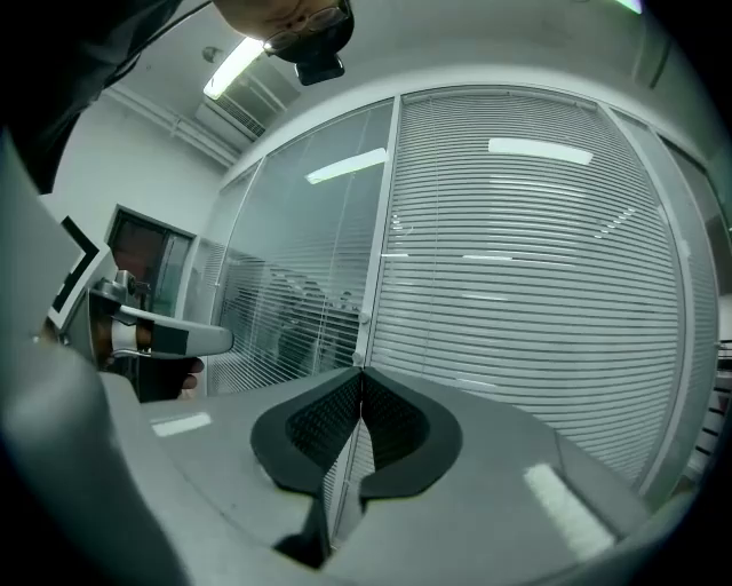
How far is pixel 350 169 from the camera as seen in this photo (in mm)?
595

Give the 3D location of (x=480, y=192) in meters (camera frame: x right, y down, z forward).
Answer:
(0.299, -0.257, 0.371)

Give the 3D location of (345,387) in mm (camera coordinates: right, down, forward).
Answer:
(-12, 54, 89)

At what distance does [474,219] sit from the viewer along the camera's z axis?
0.373m

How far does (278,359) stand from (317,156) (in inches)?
36.96

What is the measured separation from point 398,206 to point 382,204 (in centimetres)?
4.8

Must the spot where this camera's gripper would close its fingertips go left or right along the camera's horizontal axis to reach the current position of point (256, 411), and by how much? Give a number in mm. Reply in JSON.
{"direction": "left", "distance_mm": 35}

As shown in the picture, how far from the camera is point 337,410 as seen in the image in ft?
0.267

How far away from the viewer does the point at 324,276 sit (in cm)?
55.1

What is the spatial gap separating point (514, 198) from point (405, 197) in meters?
0.298

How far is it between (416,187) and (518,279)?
0.372m

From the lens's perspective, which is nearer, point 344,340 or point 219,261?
point 344,340

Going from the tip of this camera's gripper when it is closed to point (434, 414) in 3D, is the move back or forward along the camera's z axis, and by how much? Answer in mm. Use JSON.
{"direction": "back", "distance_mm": 48}

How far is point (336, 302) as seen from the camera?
51.1cm

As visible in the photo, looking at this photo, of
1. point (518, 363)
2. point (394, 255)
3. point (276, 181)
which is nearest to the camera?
point (518, 363)

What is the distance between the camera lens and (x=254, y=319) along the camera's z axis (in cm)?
67.6

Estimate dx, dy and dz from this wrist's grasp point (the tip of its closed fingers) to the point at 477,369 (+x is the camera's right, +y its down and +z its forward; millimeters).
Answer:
(243, 115, 208)

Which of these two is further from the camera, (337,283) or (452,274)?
(337,283)

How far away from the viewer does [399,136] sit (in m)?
0.524

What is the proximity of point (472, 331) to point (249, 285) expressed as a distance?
88.9 cm

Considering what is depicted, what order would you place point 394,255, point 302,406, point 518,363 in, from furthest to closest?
point 394,255 > point 518,363 > point 302,406

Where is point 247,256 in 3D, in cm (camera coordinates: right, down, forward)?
(-62.0, -17.4, 78.5)

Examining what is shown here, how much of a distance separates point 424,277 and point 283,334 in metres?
0.520

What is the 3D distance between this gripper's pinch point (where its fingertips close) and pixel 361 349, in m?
0.343

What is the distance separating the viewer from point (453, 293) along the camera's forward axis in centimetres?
36.9

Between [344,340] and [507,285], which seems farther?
[344,340]

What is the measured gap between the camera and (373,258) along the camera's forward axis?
462 millimetres
